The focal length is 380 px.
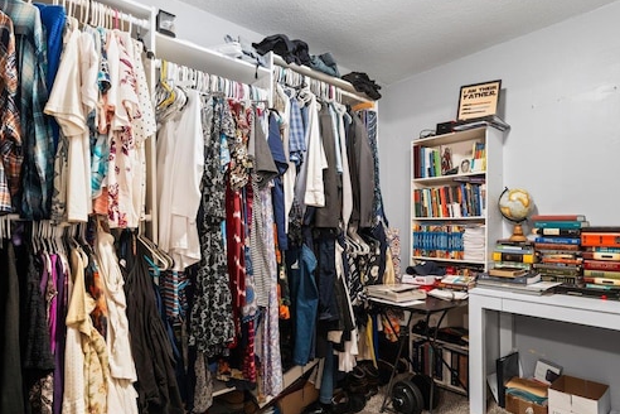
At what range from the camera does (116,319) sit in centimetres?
141

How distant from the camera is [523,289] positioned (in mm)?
2138

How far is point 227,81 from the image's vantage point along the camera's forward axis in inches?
79.6

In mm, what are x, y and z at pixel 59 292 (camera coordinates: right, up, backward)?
(-878, -301, -1334)

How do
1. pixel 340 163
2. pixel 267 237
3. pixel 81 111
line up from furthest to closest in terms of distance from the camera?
pixel 340 163 > pixel 267 237 > pixel 81 111

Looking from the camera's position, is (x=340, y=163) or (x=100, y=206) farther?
(x=340, y=163)

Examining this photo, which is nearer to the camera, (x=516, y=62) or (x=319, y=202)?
(x=319, y=202)

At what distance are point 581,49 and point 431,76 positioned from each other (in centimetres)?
105

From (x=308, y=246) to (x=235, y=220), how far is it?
0.55m

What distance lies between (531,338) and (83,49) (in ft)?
9.69

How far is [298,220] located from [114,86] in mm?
1066

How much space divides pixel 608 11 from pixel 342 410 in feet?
9.41

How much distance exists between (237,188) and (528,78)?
2.14m

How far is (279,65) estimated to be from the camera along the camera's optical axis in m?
2.29

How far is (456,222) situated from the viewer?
9.40 feet

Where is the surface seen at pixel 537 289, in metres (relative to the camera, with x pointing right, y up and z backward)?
(1.31, -0.48, -2.11)

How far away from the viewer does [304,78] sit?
2385 mm

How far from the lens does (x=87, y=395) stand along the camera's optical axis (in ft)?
4.27

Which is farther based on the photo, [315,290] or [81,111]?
[315,290]

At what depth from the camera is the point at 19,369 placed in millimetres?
1171

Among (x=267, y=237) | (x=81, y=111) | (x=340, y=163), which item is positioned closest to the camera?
(x=81, y=111)

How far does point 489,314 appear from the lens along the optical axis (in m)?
2.48

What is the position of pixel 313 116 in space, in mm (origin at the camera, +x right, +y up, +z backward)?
(21, 517, -2195)
